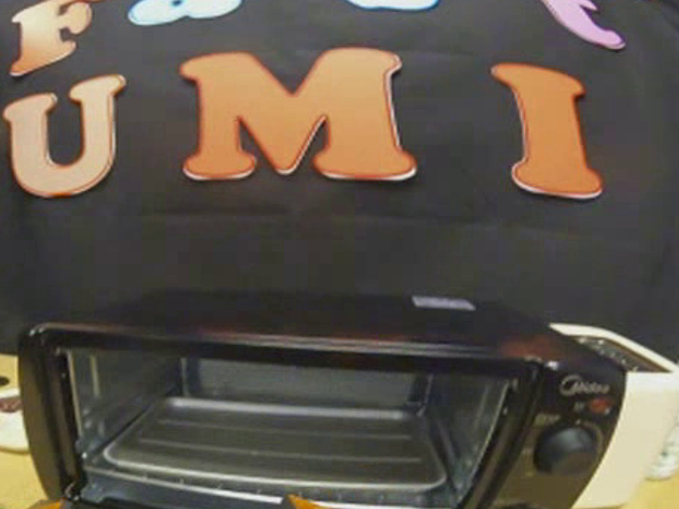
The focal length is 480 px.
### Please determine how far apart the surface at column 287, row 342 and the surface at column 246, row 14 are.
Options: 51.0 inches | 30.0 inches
30.0 inches

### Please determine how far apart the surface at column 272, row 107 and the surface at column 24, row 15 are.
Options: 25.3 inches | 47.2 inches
25.3 inches

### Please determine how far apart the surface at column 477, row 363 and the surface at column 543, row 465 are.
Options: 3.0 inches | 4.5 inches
3.0 inches

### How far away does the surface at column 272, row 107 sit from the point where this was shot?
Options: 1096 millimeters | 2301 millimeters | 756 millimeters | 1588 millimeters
756 millimeters

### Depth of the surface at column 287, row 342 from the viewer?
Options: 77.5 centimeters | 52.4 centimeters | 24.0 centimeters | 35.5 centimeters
24.0 centimeters

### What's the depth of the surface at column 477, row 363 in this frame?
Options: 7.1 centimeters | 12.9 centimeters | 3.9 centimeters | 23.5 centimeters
23.5 centimeters

